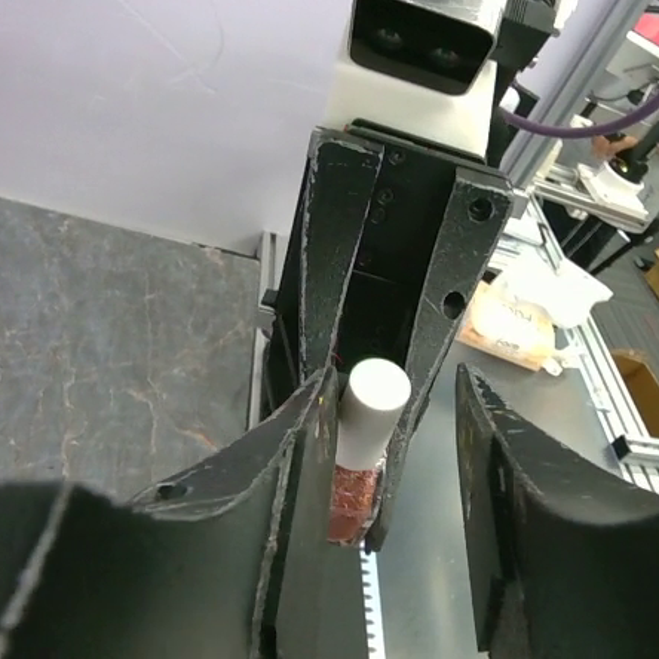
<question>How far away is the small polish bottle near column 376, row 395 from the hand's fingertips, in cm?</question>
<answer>1.2 cm</answer>
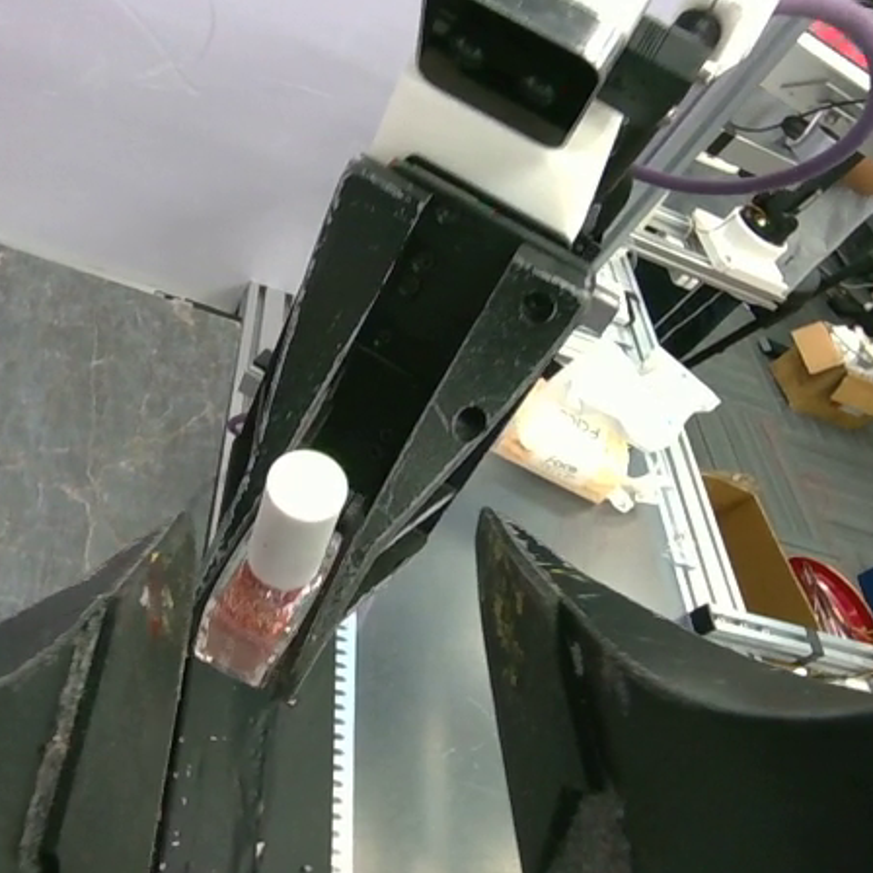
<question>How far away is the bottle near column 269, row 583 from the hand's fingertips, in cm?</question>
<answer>2.1 cm</answer>
